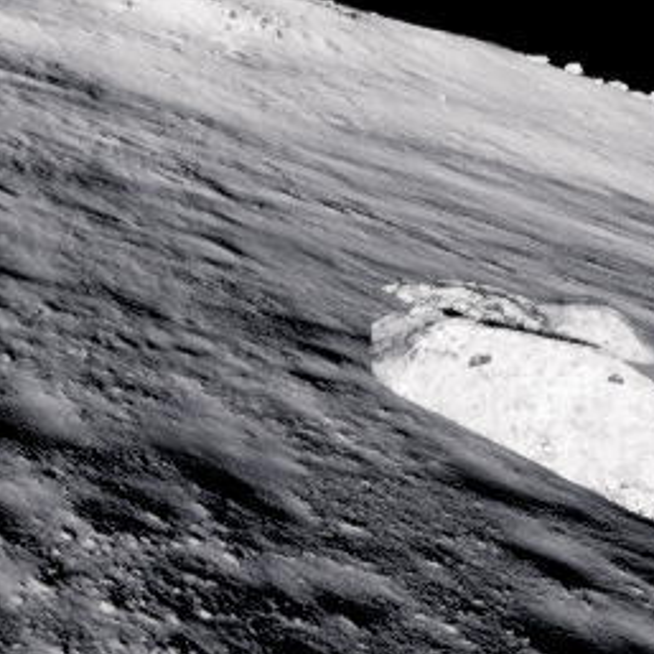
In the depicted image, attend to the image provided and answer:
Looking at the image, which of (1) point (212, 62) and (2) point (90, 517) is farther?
(1) point (212, 62)

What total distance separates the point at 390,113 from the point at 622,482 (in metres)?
40.3

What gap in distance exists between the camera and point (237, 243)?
14.3 metres

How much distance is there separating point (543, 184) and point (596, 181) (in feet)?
19.7

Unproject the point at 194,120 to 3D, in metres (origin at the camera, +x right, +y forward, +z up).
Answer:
(-4.89, 29.28, 7.69)

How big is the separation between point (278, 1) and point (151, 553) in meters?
66.8

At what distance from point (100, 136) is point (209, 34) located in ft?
113

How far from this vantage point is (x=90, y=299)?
9.42m

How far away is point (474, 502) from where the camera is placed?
24.2 feet

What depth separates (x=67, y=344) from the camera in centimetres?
784

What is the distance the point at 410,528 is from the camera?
653 centimetres

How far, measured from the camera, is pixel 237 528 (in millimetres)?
5679

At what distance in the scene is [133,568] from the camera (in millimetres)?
4827

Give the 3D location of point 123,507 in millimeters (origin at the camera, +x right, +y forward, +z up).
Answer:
(-1353, 5427, -1160)

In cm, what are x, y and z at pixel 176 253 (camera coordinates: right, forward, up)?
(-235, 1251, 117)

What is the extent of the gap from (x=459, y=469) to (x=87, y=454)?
11.6ft

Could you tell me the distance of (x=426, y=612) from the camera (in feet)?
18.0

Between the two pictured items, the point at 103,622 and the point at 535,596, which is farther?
the point at 535,596

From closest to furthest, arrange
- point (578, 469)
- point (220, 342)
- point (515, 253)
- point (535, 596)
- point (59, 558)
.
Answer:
point (59, 558) → point (535, 596) → point (578, 469) → point (220, 342) → point (515, 253)

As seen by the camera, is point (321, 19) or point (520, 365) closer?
point (520, 365)

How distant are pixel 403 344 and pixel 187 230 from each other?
5.37 meters

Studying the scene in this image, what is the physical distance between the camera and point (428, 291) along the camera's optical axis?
14334 mm

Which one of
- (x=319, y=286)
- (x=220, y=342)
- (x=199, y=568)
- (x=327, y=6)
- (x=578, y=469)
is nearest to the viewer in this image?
(x=199, y=568)
